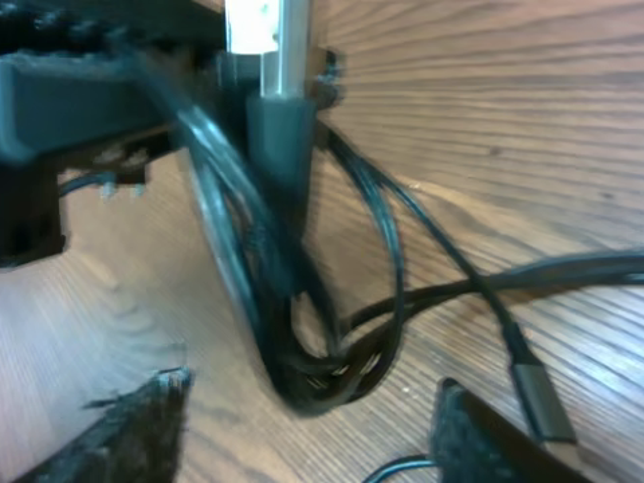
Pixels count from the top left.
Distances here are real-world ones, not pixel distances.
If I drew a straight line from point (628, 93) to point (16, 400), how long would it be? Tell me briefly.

My estimate is 0.510 meters.

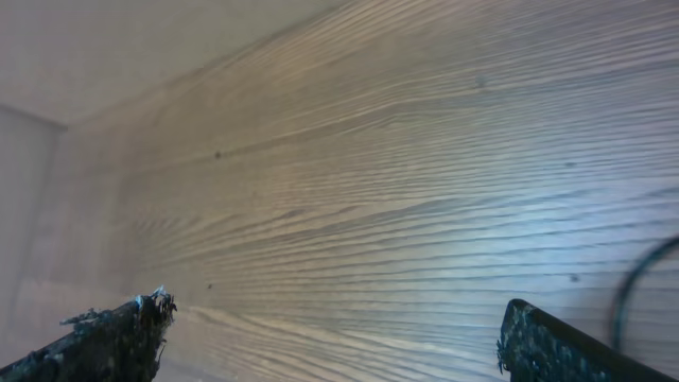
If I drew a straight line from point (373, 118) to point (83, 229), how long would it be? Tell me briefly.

My estimate is 0.664 meters.

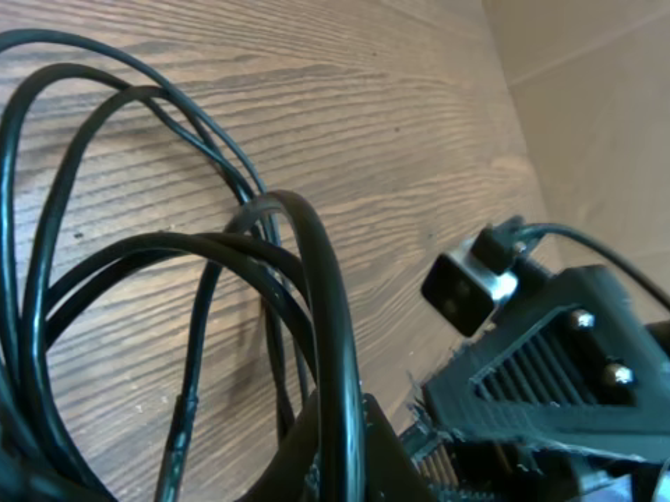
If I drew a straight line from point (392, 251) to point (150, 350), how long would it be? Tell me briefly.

My estimate is 0.238 meters.

